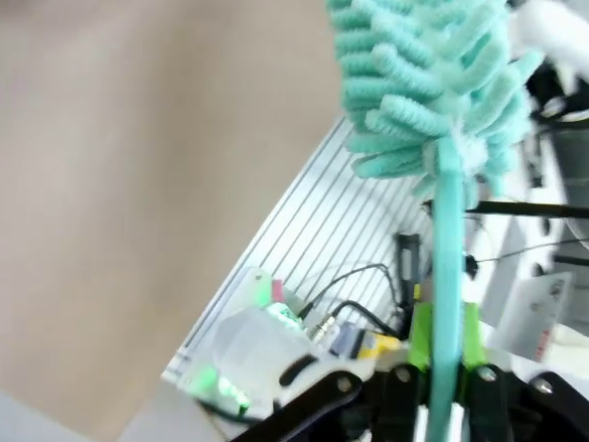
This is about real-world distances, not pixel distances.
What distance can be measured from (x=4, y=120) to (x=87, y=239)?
0.498 ft

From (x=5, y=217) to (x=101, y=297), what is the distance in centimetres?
13.1

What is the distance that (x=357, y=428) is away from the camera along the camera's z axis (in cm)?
9.7

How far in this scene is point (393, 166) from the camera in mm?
140

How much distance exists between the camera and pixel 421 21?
0.131m

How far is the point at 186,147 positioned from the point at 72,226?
0.565 feet

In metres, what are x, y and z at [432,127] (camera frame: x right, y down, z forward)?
(0.050, -0.034, 0.122)

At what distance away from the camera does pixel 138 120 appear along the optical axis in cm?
38.1

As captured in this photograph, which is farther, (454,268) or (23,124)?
(23,124)

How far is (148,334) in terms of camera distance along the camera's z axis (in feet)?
1.229

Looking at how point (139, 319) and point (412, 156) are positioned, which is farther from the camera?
point (139, 319)

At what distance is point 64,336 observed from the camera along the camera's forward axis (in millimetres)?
304

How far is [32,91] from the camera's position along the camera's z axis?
0.922ft

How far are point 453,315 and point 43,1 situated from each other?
0.453 metres

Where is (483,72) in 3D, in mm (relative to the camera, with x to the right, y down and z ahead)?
(70, -56, 115)

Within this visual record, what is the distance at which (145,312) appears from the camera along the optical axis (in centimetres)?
37.5

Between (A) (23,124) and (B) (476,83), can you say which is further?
(A) (23,124)

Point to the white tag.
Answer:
(542,316)
